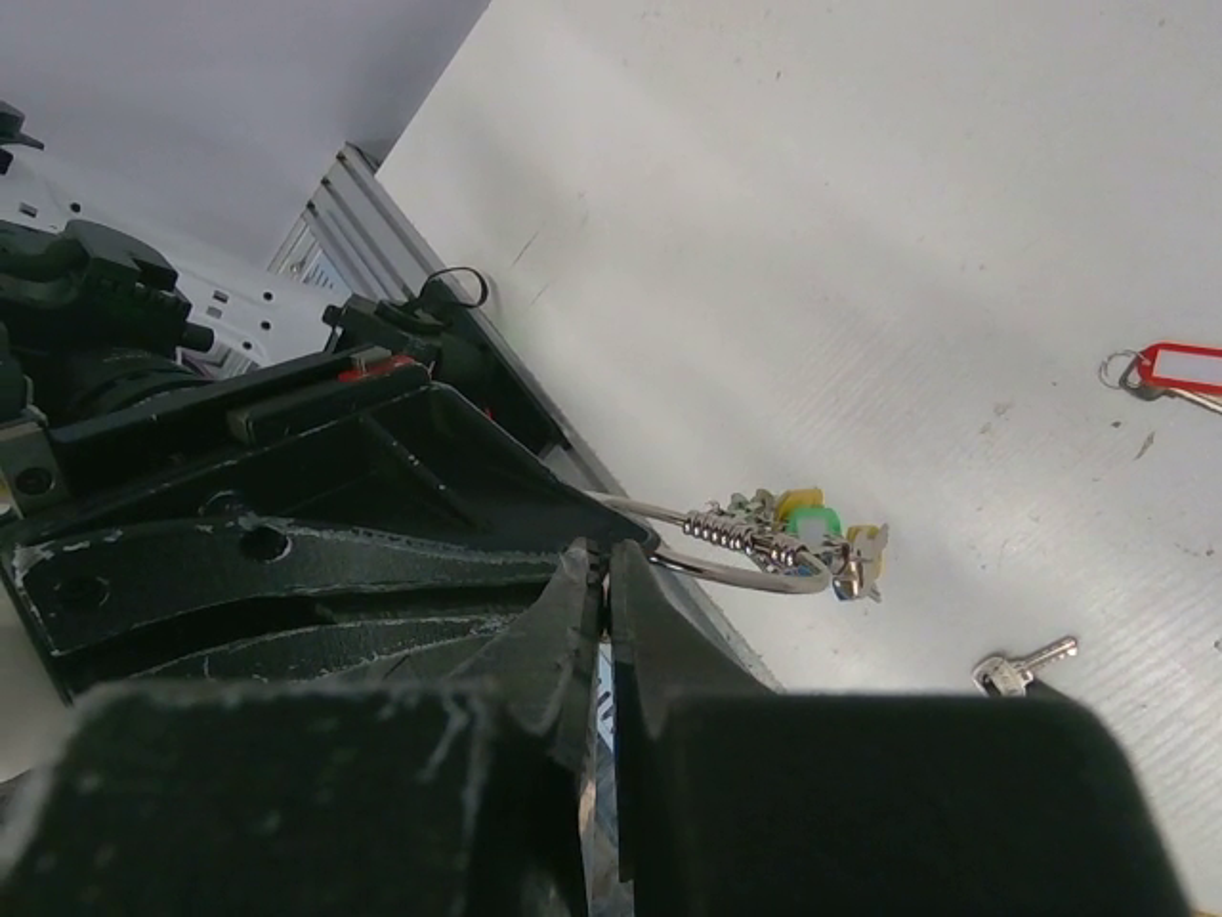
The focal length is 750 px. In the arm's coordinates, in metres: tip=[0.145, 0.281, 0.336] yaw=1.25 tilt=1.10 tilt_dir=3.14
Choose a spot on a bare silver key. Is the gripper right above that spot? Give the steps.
Bare silver key: at (999, 677)
Going straight down, the gripper lands at: (907, 557)
Gap right in the picture ≈ 0.045 m
Gap up in the picture ≈ -0.063 m
Picture right, in the arm's axes = (cos(yaw), sin(yaw)) = (cos(1.25), sin(1.25)) = (0.315, 0.949)
Picture up, in the arm's axes = (-sin(yaw), cos(yaw)) = (-0.949, 0.315)
Move = gap right × picture right + gap up × picture up = 0.045 × (0.315, 0.949) + (-0.063) × (-0.949, 0.315) = (0.074, 0.023) m
Target = tip + move = (0.145, 0.281) + (0.074, 0.023) = (0.219, 0.304) m
Length of the move = √(0.074² + 0.023²) = 0.077 m
Lined up (within 0.02 m)? 0.077 ≥ 0.02, so no
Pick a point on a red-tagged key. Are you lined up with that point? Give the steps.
Red-tagged key: at (1186, 367)
Going straight down, the gripper lands at: (907, 557)
Gap right in the picture ≈ 0.136 m
Gap up in the picture ≈ 0.092 m
Picture right, in the arm's axes = (cos(yaw), sin(yaw)) = (cos(1.25), sin(1.25)) = (0.315, 0.949)
Picture up, in the arm's axes = (-sin(yaw), cos(yaw)) = (-0.949, 0.315)
Move = gap right × picture right + gap up × picture up = 0.136 × (0.315, 0.949) + 0.092 × (-0.949, 0.315) = (-0.044, 0.158) m
Target = tip + move = (0.145, 0.281) + (-0.044, 0.158) = (0.101, 0.439) m
Length of the move = √((-0.044)² + 0.158²) = 0.164 m
Lined up (within 0.02 m)? 0.164 ≥ 0.02, so no
